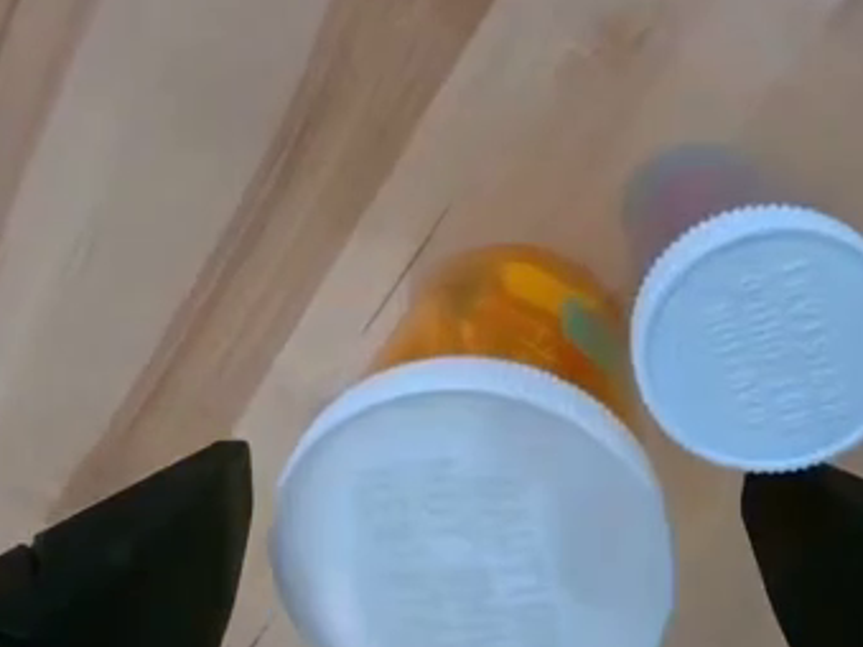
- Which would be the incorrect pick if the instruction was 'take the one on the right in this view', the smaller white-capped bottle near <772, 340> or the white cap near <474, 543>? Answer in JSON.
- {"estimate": "the white cap"}
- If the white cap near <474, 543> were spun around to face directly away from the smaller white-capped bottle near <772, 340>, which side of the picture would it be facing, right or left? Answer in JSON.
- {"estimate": "left"}
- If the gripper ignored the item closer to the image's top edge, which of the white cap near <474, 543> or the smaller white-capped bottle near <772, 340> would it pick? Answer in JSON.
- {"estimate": "the white cap"}
